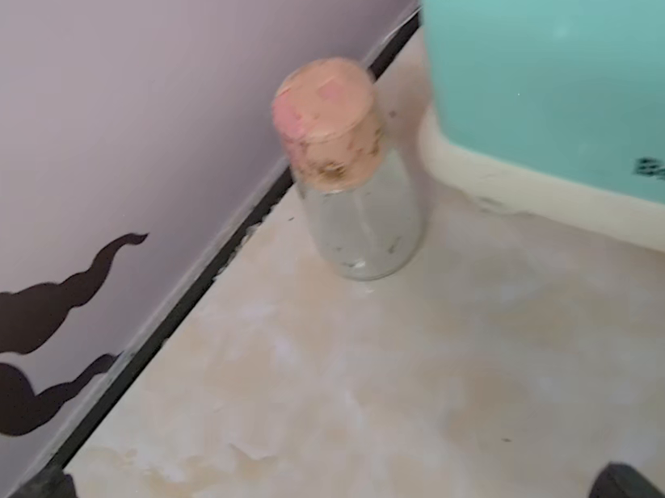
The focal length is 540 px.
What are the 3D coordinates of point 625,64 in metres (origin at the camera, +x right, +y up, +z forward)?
(0.116, 0.069, 0.210)

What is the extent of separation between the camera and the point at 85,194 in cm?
31.1

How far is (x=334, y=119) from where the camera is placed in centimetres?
23.3

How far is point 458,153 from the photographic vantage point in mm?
302

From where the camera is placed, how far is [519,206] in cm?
30.1

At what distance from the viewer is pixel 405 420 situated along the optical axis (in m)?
0.273

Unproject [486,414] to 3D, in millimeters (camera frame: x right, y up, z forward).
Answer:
(73, -72, 265)

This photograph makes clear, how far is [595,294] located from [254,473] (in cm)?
19.0

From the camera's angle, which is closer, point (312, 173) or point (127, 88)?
point (312, 173)

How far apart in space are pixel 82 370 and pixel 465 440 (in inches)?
9.69

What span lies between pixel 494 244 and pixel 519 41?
0.113 meters

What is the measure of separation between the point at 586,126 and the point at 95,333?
1.013 feet

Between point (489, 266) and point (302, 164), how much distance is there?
12.0 centimetres

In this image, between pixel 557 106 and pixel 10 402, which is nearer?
pixel 557 106

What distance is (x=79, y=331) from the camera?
1.135 ft

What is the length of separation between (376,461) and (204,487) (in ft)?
0.292

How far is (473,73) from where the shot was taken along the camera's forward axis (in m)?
0.254

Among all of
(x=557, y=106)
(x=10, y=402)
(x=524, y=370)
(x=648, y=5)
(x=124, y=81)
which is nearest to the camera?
(x=648, y=5)

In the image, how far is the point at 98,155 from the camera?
307 mm

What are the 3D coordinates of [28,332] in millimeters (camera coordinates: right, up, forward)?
(-179, -44, 321)

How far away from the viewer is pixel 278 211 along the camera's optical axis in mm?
355

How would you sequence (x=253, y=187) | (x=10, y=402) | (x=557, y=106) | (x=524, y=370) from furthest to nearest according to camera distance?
(x=253, y=187)
(x=10, y=402)
(x=524, y=370)
(x=557, y=106)

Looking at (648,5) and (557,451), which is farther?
(557,451)
